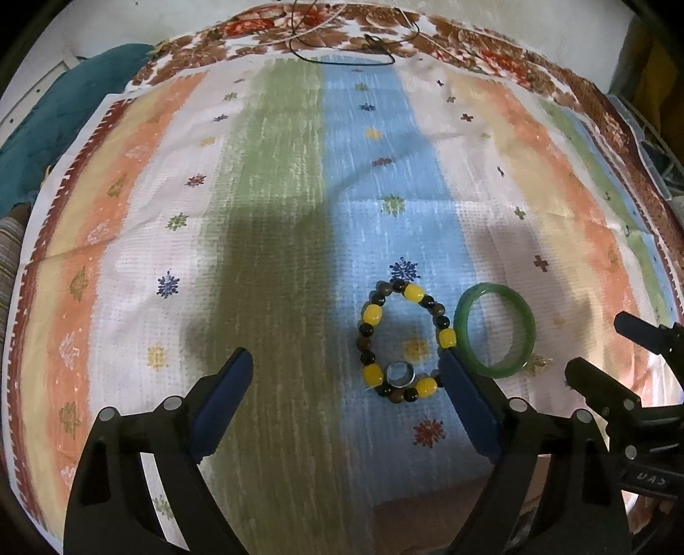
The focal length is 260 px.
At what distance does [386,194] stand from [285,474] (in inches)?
8.83

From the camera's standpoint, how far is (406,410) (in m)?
0.152

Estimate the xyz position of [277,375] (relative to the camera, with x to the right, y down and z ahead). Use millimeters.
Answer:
(-44, 59, 155)

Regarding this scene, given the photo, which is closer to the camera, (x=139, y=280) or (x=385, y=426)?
(x=385, y=426)

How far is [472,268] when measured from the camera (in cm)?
19.3

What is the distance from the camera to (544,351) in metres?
0.167

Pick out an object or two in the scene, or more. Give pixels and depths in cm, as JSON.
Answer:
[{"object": "striped cloth", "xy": [274, 222], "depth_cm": 20.2}]

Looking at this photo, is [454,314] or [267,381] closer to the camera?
[267,381]

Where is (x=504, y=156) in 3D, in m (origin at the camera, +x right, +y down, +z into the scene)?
(0.197, -0.156, 0.258)

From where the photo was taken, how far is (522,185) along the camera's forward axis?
0.785ft

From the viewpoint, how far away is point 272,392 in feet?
0.491

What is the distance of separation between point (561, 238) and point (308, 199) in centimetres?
26.9

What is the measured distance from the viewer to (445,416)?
15.1 centimetres

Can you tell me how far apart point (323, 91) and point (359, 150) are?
0.144 meters

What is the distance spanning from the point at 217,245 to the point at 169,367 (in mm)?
101

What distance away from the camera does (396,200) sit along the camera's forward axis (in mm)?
214

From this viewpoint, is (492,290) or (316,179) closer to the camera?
(492,290)

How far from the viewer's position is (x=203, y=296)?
0.563 feet
